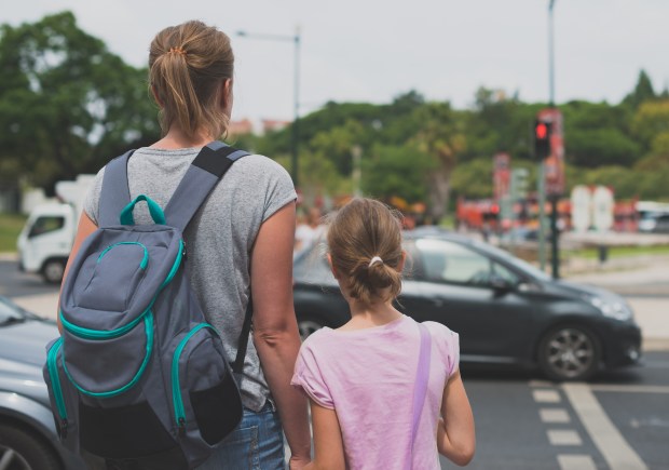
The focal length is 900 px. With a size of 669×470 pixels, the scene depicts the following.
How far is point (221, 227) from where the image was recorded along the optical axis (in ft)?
6.30

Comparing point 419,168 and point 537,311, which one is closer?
point 537,311

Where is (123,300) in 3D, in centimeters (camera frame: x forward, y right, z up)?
(172, -40, -13)

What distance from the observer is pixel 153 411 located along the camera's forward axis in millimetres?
1745

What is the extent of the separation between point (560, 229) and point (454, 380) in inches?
2206

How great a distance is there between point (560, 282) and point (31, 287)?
16.4 metres

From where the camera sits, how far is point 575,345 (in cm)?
887

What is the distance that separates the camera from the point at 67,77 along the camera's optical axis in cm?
5378

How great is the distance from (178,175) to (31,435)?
225 centimetres

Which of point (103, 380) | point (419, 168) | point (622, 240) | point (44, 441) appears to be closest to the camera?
point (103, 380)

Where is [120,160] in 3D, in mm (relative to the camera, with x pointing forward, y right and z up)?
(2025, -480, 167)

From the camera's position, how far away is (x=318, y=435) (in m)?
2.02

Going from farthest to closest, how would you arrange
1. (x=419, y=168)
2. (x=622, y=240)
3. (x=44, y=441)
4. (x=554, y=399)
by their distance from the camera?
1. (x=419, y=168)
2. (x=622, y=240)
3. (x=554, y=399)
4. (x=44, y=441)

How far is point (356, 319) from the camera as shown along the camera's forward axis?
2.10 m

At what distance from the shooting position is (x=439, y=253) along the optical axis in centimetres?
909

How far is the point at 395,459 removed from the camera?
6.75ft

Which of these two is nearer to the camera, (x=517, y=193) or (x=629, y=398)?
(x=629, y=398)

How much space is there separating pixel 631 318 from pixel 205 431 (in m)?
7.86

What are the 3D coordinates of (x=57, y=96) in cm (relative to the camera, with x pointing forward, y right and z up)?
(5116, -1567, 782)

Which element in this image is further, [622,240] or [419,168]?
[419,168]

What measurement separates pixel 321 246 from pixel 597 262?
32284 mm

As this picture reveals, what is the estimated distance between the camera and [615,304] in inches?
354

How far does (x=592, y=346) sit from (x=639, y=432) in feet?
7.24
